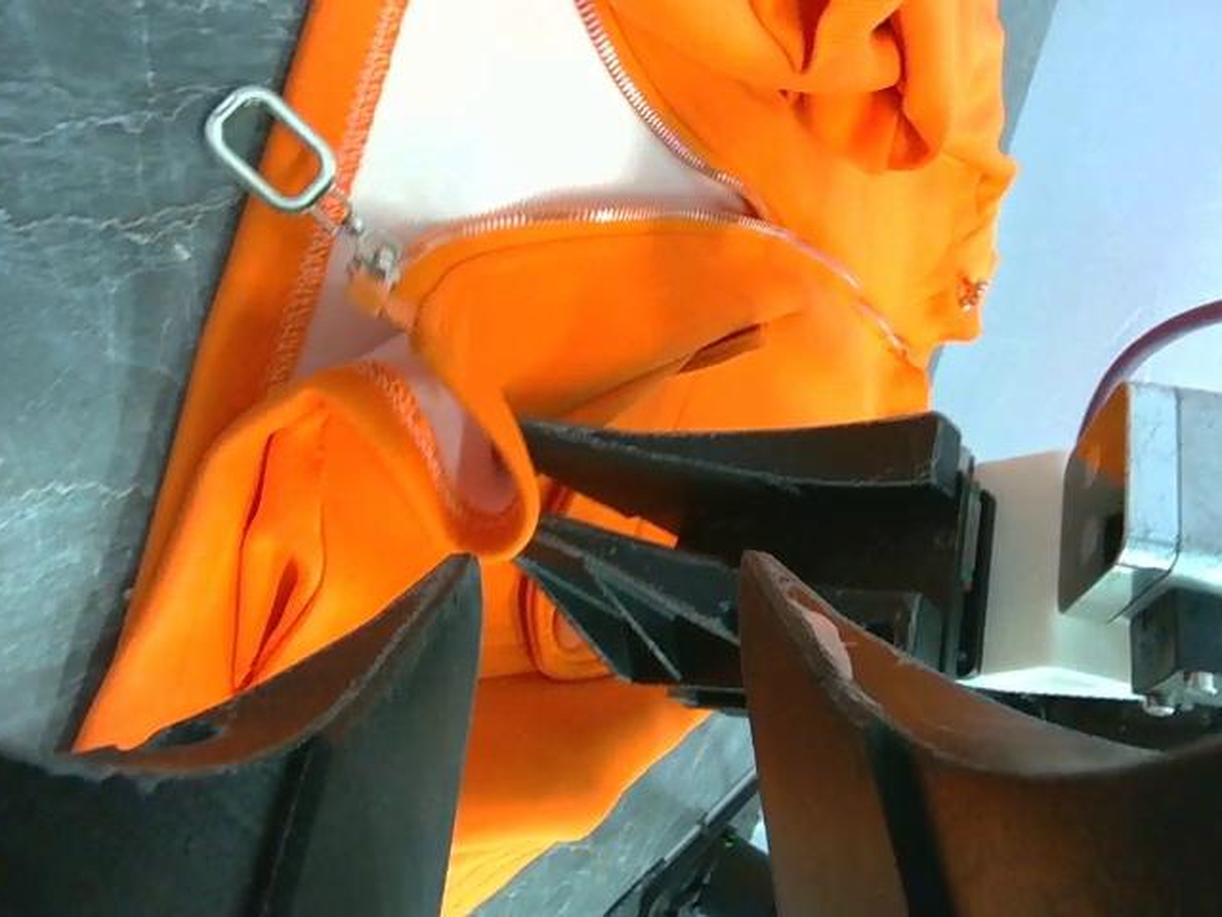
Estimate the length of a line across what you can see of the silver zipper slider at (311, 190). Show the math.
Actual size ~ 5.2 cm
Endpoints: (221, 100), (396, 275)
Size in the image = sqrt((396 - 221)**2 + (275 - 100)**2) = 247 px
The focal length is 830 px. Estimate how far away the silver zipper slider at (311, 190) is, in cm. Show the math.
Depth = focal length * actual size / size in the image = 830 * 5.2 / 247 = 17.5 cm
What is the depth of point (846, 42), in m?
0.25
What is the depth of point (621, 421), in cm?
27.0
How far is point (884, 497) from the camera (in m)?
0.21
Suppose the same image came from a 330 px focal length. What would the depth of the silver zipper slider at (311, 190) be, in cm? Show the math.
Depth = focal length * actual size / size in the image = 330 * 5.2 / 247 = 6.9 cm
